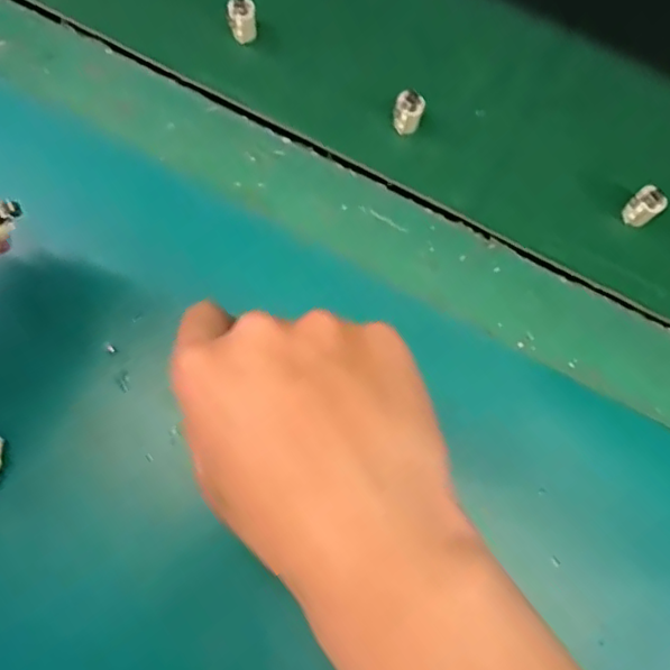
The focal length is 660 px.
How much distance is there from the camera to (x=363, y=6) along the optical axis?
37.4 centimetres

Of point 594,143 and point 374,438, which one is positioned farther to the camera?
point 594,143

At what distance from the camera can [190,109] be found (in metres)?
0.360

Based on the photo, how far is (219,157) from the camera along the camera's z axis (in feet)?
1.165

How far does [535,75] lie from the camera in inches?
14.68

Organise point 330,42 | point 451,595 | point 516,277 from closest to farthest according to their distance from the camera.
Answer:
point 451,595, point 516,277, point 330,42

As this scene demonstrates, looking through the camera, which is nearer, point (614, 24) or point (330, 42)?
point (330, 42)

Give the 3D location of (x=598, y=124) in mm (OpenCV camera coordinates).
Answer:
(149, -119, 367)

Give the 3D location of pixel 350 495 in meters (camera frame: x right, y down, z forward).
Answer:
(0.005, 0.047, 0.194)

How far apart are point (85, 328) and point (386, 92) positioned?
0.704ft

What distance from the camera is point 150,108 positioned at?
1.180ft

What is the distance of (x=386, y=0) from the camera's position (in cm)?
37.1

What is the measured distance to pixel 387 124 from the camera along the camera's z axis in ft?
1.236

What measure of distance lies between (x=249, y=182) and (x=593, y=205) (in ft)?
0.639

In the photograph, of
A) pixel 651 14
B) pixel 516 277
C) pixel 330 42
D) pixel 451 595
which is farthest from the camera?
pixel 651 14

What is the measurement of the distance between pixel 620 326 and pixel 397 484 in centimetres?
19.9

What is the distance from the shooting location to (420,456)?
0.204 m

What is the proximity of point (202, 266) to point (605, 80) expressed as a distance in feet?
0.815

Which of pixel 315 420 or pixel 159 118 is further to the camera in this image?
pixel 159 118

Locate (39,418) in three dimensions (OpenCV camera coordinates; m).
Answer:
(-0.163, 0.046, 0.366)

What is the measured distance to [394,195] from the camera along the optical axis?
356mm

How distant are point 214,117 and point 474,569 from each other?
10.82 inches

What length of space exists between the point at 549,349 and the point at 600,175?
0.111 meters
